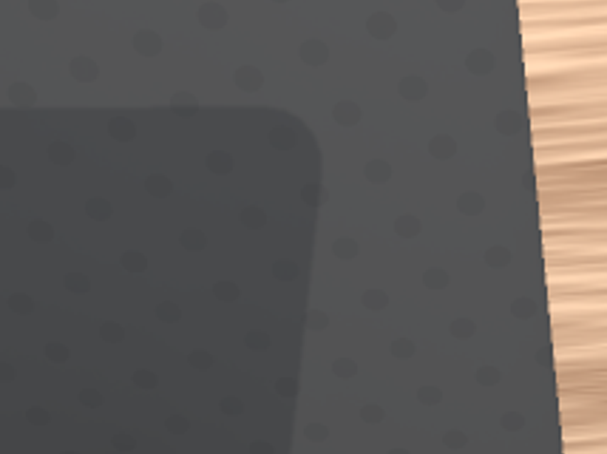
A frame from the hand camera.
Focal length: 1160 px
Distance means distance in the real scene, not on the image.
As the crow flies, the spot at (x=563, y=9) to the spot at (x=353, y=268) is 4.1 cm.
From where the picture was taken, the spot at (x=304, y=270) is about 14.1 cm away.
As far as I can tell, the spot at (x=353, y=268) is 14.0 cm from the camera.
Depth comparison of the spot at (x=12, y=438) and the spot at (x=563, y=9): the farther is the spot at (x=12, y=438).
